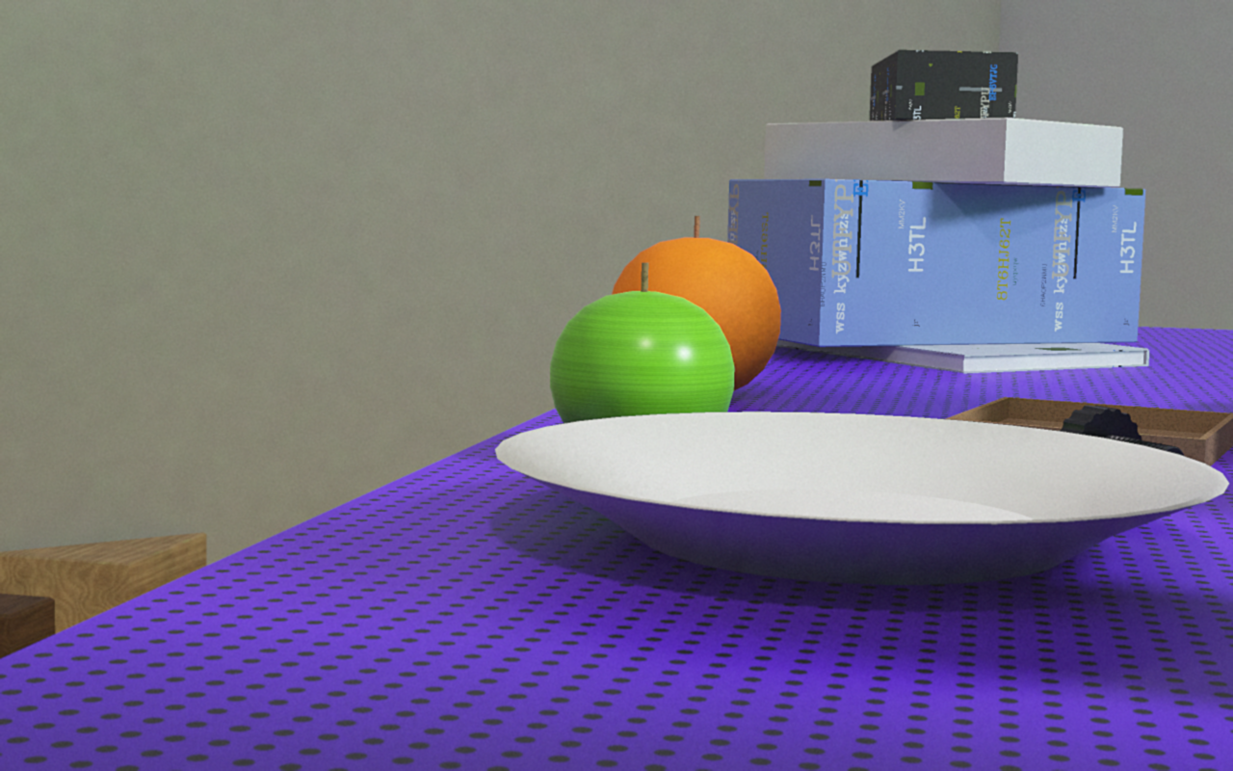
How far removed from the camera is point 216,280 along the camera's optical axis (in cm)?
363.0

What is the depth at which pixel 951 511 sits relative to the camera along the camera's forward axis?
0.495 m

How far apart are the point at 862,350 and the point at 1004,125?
159 mm

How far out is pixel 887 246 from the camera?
0.992 meters

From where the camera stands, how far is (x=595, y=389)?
0.573 meters

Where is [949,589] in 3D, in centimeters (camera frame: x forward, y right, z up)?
(41.1, 8.0, -4.9)

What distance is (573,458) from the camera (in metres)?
0.499

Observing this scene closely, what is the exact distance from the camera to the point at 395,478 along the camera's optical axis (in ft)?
12.880

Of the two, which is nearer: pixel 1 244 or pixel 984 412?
pixel 984 412

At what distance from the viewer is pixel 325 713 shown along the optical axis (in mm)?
301

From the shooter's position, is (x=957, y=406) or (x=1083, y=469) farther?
(x=957, y=406)

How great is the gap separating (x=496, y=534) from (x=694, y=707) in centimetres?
16.3

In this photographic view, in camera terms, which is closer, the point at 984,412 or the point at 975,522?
the point at 975,522

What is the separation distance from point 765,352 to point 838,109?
12.818ft

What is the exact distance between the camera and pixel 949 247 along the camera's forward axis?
3.308ft

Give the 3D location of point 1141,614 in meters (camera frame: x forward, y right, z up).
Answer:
(0.390, 0.120, -0.052)

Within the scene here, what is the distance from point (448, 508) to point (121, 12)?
3.203 metres

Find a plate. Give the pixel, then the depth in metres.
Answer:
(859, 486), 0.529 metres
